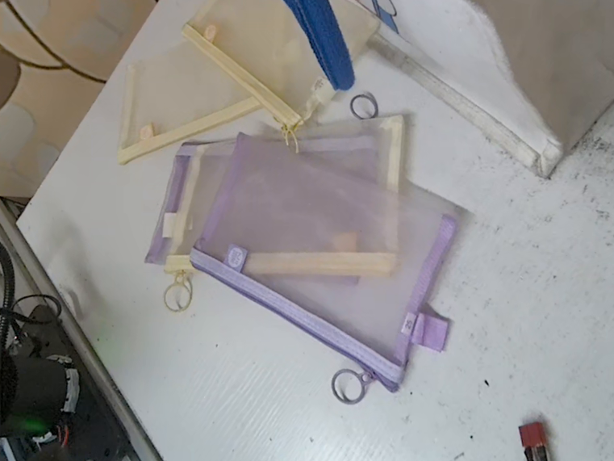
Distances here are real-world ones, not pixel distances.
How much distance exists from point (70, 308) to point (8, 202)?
0.883 feet

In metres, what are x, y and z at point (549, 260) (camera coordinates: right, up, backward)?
(0.155, -0.017, -0.341)

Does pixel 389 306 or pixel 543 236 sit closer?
pixel 543 236

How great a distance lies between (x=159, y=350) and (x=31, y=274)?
0.246 metres

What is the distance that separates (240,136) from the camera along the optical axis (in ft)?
1.673

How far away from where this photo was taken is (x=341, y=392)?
1.309 ft

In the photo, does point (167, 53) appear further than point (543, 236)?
Yes

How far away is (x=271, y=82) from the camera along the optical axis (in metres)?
0.524

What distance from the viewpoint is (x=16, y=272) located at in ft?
2.248

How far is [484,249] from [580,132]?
0.308 feet

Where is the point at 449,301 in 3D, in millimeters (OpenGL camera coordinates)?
(98, -43, -370)

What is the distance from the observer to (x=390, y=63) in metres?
0.449

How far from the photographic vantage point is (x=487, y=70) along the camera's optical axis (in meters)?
0.278

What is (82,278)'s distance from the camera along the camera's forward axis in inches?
24.15

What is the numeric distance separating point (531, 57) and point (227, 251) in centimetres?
29.6

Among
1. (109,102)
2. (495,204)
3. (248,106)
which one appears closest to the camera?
(495,204)

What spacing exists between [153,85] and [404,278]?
40.8 cm

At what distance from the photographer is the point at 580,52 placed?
0.307 m

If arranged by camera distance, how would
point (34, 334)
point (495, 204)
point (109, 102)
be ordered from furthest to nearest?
point (109, 102) → point (34, 334) → point (495, 204)

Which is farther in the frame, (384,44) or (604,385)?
(384,44)

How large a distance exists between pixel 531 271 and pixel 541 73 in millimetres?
121

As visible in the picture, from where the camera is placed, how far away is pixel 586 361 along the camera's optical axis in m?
0.318

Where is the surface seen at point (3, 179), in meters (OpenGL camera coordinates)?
(-0.418, 0.070, -0.774)
